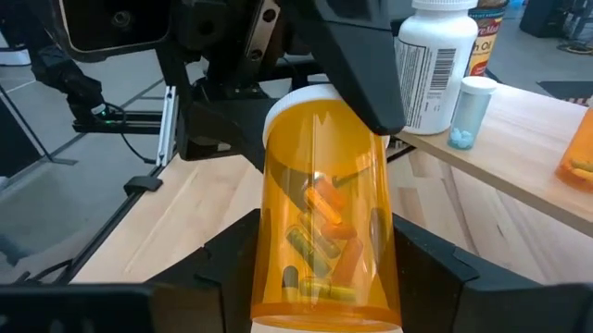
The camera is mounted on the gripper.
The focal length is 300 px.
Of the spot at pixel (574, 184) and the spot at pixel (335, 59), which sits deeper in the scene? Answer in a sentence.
Comparing how far the spot at pixel (574, 184) and the spot at pixel (335, 59) are from the camera, the farther is the spot at pixel (574, 184).
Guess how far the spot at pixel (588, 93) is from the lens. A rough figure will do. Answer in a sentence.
The camera's distance to the spot at pixel (588, 93) comes out to 2493mm.
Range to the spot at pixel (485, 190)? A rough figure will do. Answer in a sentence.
In camera coordinates, the spot at pixel (485, 190) has a depth of 445mm.
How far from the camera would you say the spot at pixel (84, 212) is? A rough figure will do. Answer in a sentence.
The spot at pixel (84, 212) lies at roughly 1714mm from the camera.
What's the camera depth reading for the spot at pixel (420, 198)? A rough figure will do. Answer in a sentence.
The distance between the lens and the spot at pixel (420, 198) is 440mm.
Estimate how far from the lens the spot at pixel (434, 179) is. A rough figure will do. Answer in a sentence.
From the lens, the spot at pixel (434, 179) is about 471mm away.
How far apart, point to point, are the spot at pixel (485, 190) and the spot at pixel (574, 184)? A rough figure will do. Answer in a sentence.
The direct distance between the spot at pixel (485, 190) and the spot at pixel (574, 184) works out to 230mm.
